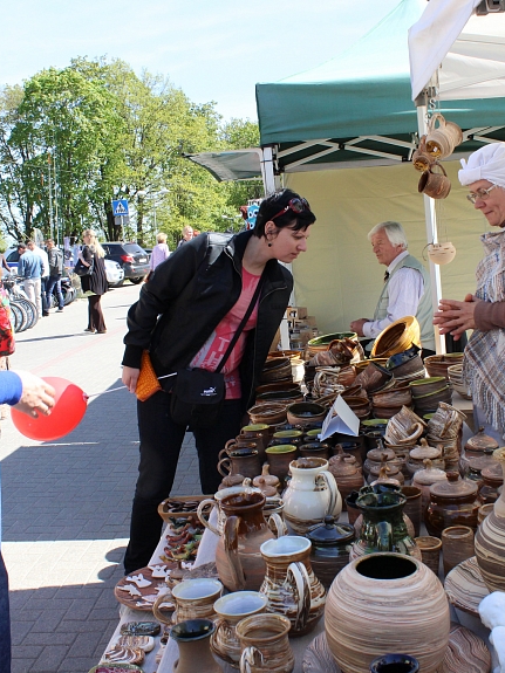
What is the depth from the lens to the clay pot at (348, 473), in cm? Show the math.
Opposite edges: (337, 443), (356, 490)
Actual span parallel to the image plane ≈ 15.9 cm
Span in pixels = √((356 - 337)² + (490 - 443)²) = 51 px
Focal length ≈ 730 px
Distance from the camera = focal length × actual span / span in pixels = 730 × 15.9 / 51 = 227.6 cm
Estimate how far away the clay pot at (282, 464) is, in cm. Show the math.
Opposite edges: (282, 444), (282, 484)
Actual span parallel to the image plane ≈ 14.2 cm
Span in pixels = 484 - 444 = 40 px
Distance from the camera = focal length × actual span / span in pixels = 730 × 14.2 / 40 = 259.1 cm
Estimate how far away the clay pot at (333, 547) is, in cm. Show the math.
Opposite edges: (328, 515), (328, 588)
Actual span parallel to the image plane ≈ 17.0 cm
Span in pixels = 588 - 515 = 73 px
Distance from the camera = focal length × actual span / span in pixels = 730 × 17.0 / 73 = 170.0 cm
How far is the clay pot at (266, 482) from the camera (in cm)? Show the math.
Opposite edges: (257, 476), (278, 495)
Actual span parallel to the image plane ≈ 9.0 cm
Span in pixels = √((278 - 257)² + (495 - 476)²) = 28 px
Distance from the camera = focal length × actual span / span in pixels = 730 × 9.0 / 28 = 234.6 cm
